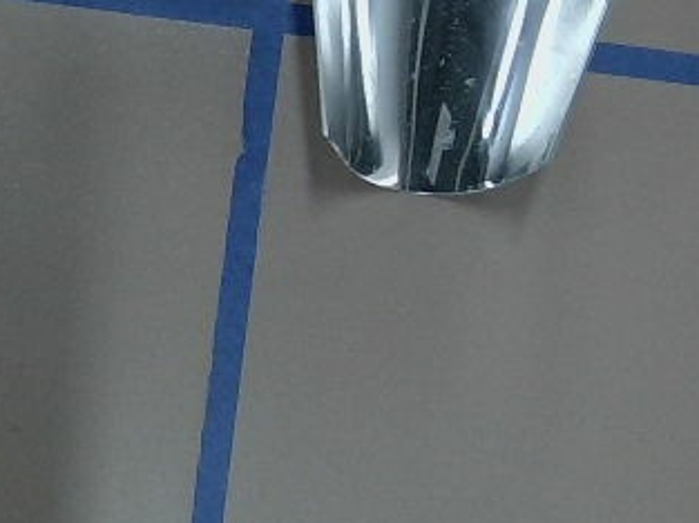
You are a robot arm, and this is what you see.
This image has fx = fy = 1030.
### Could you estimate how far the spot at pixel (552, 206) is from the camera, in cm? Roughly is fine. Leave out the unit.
34

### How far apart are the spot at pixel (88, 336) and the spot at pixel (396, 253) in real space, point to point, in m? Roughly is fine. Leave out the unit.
0.10

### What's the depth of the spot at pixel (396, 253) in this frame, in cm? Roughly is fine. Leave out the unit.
33

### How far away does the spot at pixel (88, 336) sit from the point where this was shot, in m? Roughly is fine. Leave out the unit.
0.32

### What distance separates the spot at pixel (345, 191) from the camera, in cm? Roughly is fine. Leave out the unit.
33

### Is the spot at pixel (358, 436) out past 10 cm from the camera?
yes

